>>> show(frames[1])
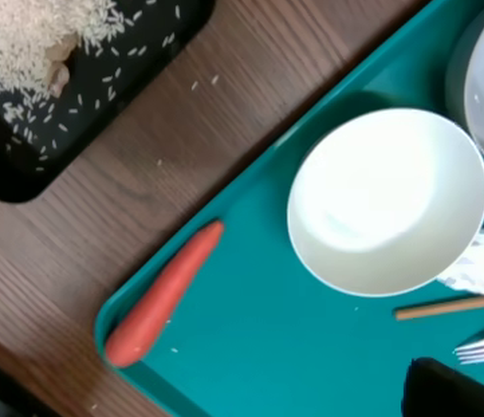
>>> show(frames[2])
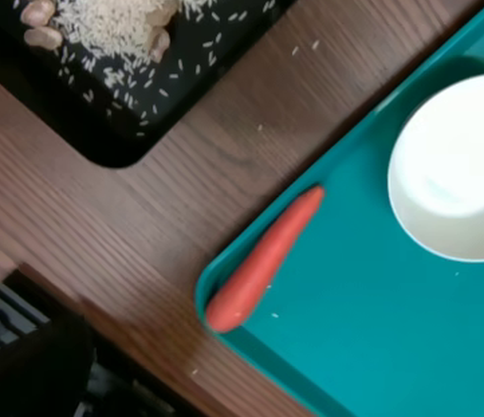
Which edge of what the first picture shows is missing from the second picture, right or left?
right
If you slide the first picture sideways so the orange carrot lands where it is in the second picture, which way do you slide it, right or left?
right
